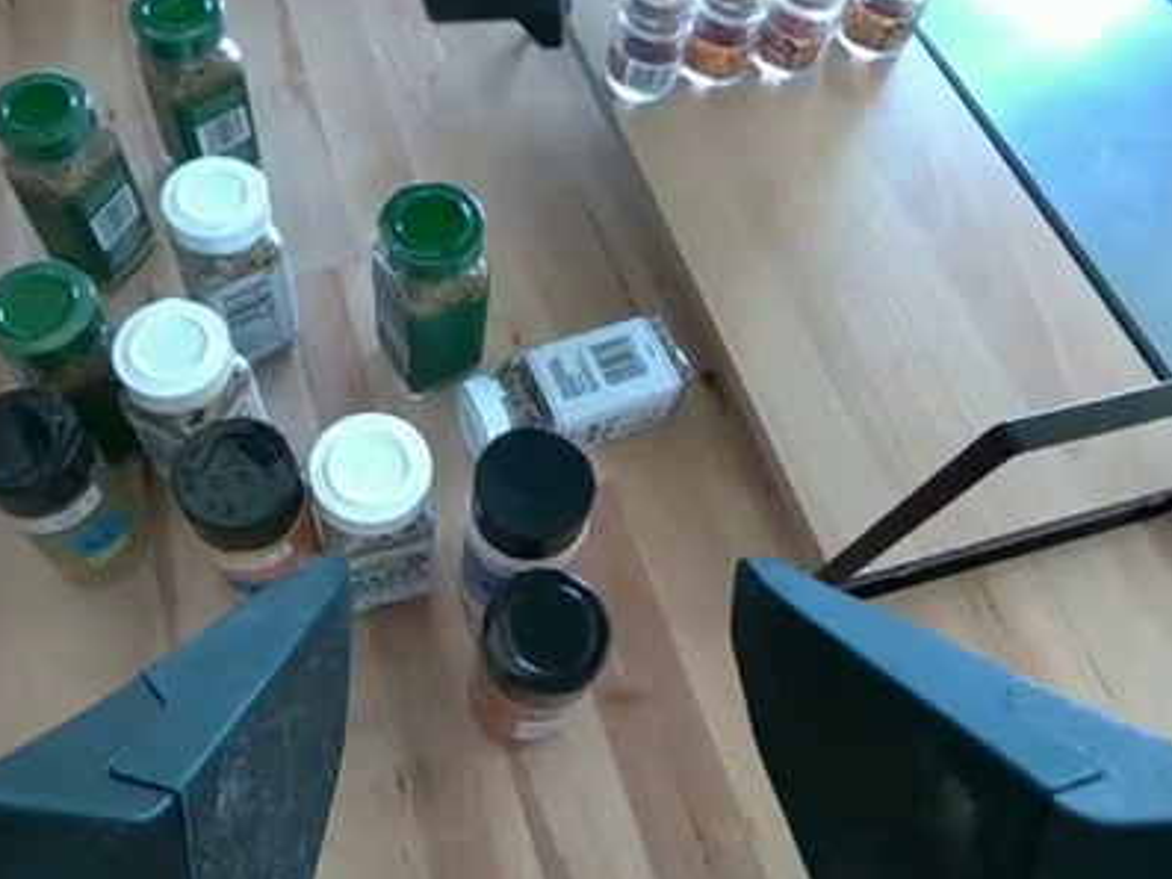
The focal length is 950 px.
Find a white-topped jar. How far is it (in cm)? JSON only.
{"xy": [187, 379], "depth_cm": 36.0}
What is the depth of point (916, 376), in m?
0.445
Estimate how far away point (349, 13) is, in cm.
61.5
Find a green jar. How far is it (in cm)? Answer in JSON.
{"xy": [42, 311], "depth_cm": 37.3}
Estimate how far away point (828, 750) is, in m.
0.083
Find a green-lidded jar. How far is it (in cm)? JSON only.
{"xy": [69, 175], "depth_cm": 43.7}
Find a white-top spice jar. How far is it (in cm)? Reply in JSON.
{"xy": [214, 202], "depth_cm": 40.1}
